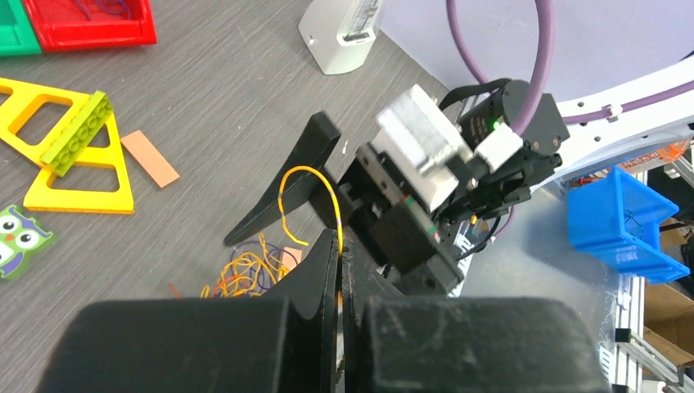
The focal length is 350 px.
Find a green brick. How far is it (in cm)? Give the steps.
Position in the image: (78, 134)
Endpoints: (51, 167), (107, 99)
Span in the image = √((107 − 51)² + (167 − 99)²) = 88 px
True span ≈ 9.3 cm
Depth = focal length × true span ÷ span in the image = 350 × 9.3 ÷ 88 = 37.0 cm
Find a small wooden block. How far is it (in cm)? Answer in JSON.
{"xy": [292, 250], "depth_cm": 46.2}
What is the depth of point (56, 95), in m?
0.385
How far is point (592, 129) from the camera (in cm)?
30.4
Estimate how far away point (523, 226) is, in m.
0.697
